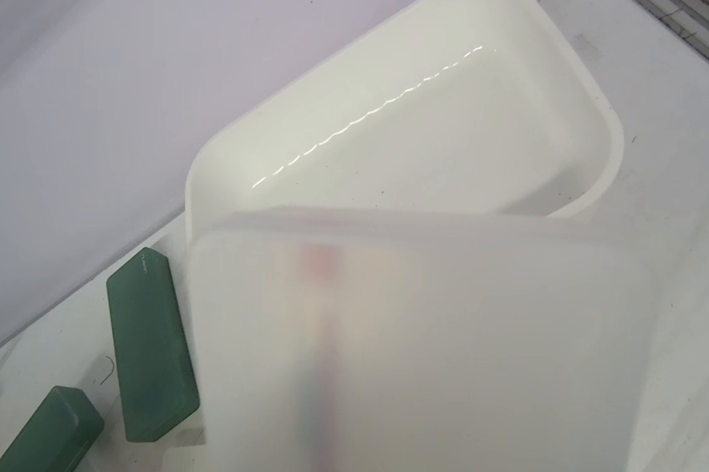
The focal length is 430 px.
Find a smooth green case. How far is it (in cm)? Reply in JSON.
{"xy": [157, 386], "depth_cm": 42.0}
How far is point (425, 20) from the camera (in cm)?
39.2
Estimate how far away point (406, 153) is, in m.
0.420
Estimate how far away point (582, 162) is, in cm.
33.8
